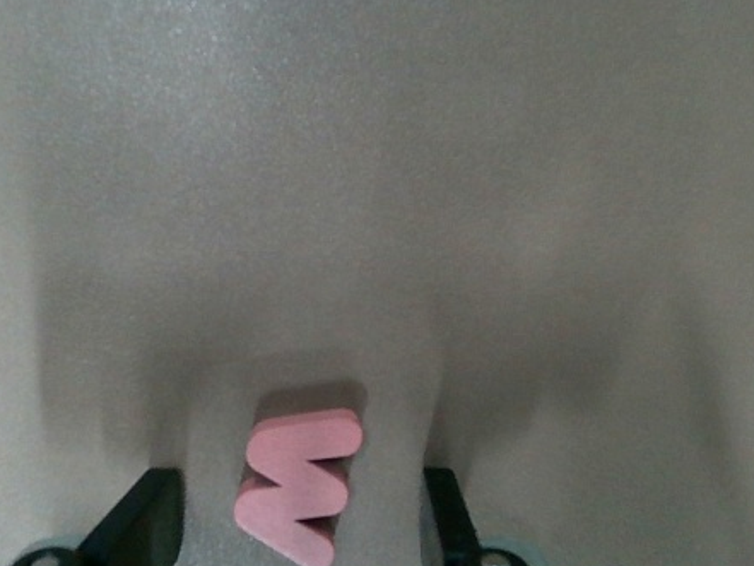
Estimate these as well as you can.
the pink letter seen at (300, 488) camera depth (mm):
144
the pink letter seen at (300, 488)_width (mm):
24
